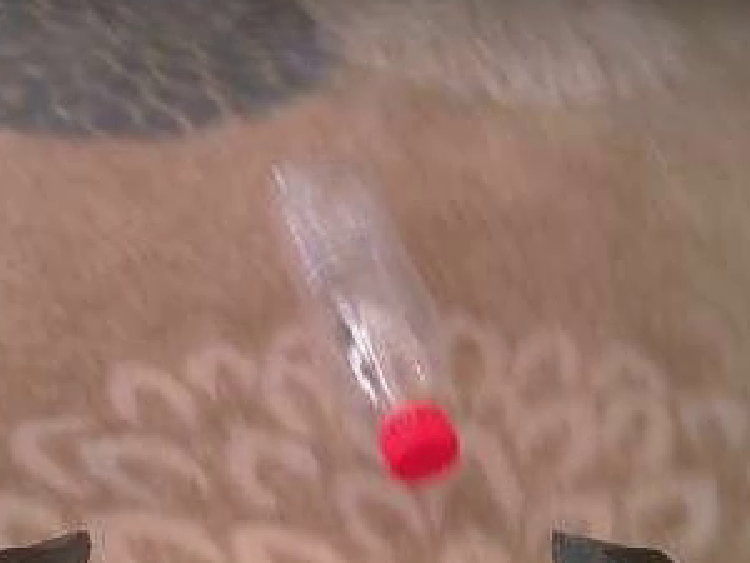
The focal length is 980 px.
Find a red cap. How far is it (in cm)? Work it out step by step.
Location: (418, 439)
Edges: (401, 406), (434, 473)
Size in the image = √((434 - 401)² + (473 - 406)²) = 75 px
Physical size ≈ 3.0 cm
Distance = focal length · physical size / size in the image = 980 · 3.0 / 75 = 39.2 cm
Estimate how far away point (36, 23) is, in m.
0.828
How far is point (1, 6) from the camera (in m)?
0.855
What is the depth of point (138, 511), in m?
0.418
